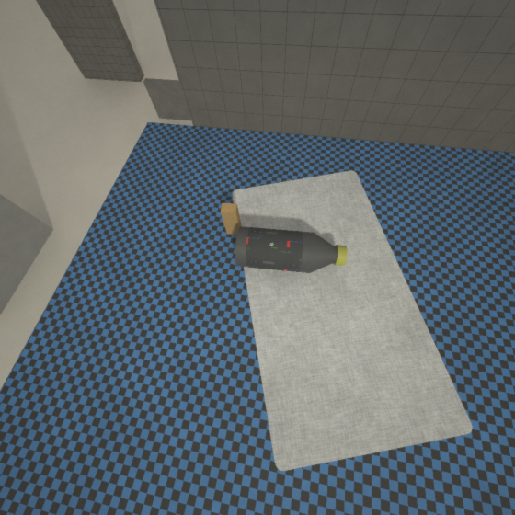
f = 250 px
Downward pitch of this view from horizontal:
65°
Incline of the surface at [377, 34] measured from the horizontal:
90°
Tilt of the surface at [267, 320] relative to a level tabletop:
0°
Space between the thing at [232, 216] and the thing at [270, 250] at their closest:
1.0 centimetres
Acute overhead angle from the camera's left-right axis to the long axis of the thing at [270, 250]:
7°
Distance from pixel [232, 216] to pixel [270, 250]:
8.3 centimetres
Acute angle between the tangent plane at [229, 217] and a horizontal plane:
90°
